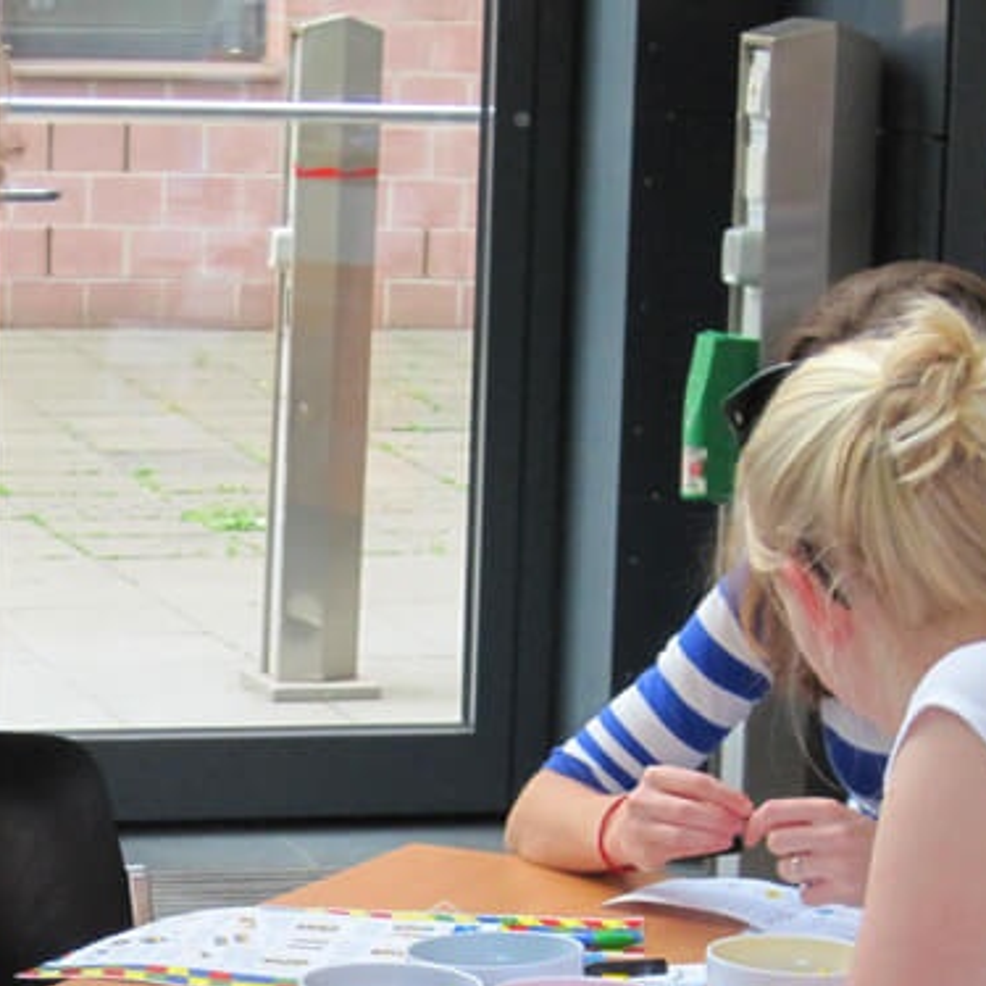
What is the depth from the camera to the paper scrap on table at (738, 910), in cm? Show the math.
Edge pixels: (632, 888), (858, 931)
Real size across the view ≈ 20.2 cm
Size in pixels = √((858 − 632)² + (931 − 888)²) = 230 px
Focal length ≈ 3060 px
Depth = focal length × real size ÷ size in pixels = 3060 × 20.2 ÷ 230 = 268.7 cm
